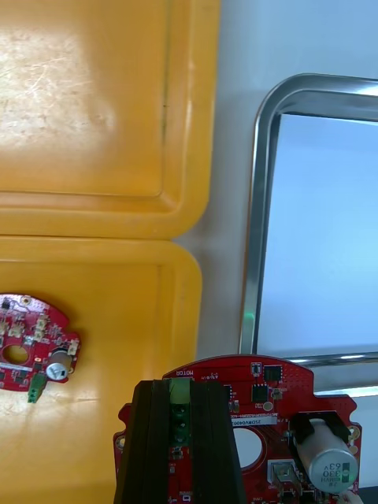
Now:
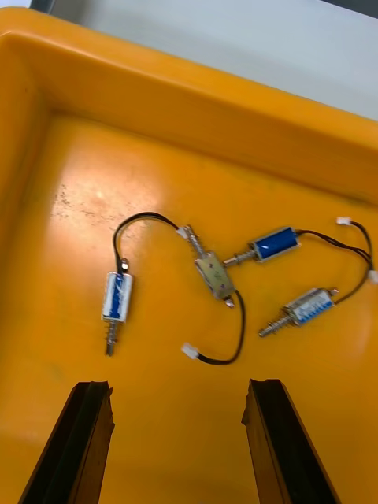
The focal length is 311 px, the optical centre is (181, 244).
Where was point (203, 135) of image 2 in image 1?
out of view
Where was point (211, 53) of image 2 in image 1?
out of view
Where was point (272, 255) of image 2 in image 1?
out of view
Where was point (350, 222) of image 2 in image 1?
out of view
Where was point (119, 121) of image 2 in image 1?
out of view
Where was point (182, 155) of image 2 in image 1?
out of view
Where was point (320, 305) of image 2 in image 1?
out of view
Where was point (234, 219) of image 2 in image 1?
out of view
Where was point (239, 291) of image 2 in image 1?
out of view
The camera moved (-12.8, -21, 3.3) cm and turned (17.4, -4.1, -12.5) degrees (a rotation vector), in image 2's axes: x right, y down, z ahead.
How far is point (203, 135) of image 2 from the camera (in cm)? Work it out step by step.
Match in image 1: out of view, so can't triangulate
Depth ~ 19.3 cm
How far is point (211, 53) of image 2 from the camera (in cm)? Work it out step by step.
Match in image 1: out of view, so can't triangulate
Depth ~ 22.7 cm
